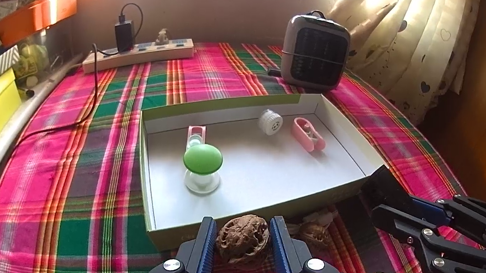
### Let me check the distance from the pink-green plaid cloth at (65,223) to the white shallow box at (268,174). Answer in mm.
209 millimeters

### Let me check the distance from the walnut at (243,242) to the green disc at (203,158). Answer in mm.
94 millimeters

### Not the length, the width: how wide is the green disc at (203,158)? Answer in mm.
32 millimeters

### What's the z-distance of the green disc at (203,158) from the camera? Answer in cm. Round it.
18 centimeters

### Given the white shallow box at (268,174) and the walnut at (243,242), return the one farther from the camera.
the white shallow box

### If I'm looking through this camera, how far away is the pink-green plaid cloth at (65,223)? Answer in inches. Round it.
6 inches

